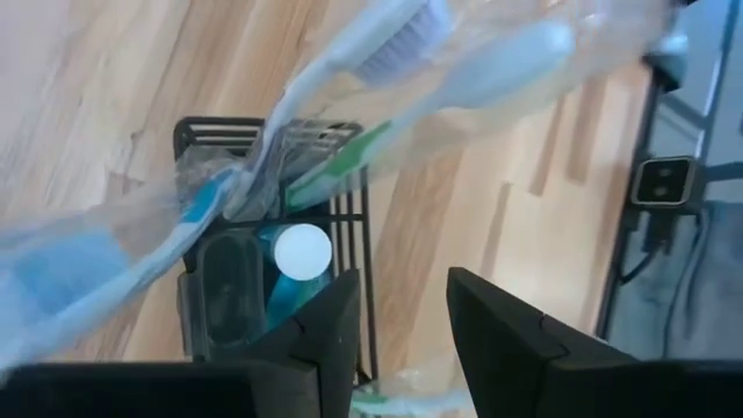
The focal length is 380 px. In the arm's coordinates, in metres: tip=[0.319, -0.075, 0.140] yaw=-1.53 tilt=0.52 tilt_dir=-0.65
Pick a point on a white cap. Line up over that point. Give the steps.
White cap: pixel (304, 251)
Spot straight below the gripper: (312, 251)
Offset right in the picture ≈ -0.023 m
Offset up in the picture ≈ 0.006 m
Picture right, in the arm's axes = (cos(yaw), sin(yaw)) = (cos(-1.53), sin(-1.53)) = (0.041, -0.999)
Picture up, in the arm's axes = (-sin(yaw), cos(yaw)) = (0.999, 0.041)
Move = offset right × picture right + offset up × picture up = -0.023 × (0.041, -0.999) + 0.006 × (0.999, 0.041) = (0.005, 0.023) m
Goal = tip + move = (0.319, -0.075) + (0.005, 0.023) = (0.324, -0.052) m
Distance to move = √(0.005² + 0.023²) = 0.024 m
Lined up to begin with (within 0.02 m)? 0.024 ≥ 0.02, so no
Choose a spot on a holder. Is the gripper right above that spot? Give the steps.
Holder: pixel (273, 289)
Spot straight below the gripper: (312, 251)
Offset right in the picture ≈ -0.033 m
Offset up in the picture ≈ -0.010 m
Picture right, in the arm's axes = (cos(yaw), sin(yaw)) = (cos(-1.53), sin(-1.53)) = (0.041, -0.999)
Picture up, in the arm's axes = (-sin(yaw), cos(yaw)) = (0.999, 0.041)
Move = offset right × picture right + offset up × picture up = -0.033 × (0.041, -0.999) + (-0.010) × (0.999, 0.041) = (-0.011, 0.033) m
Goal = tip + move = (0.319, -0.075) + (-0.011, 0.033) = (0.308, -0.042) m
Distance to move = √((-0.011)² + 0.033²) = 0.035 m
Lined up (within 0.02 m)? 0.035 ≥ 0.02, so no
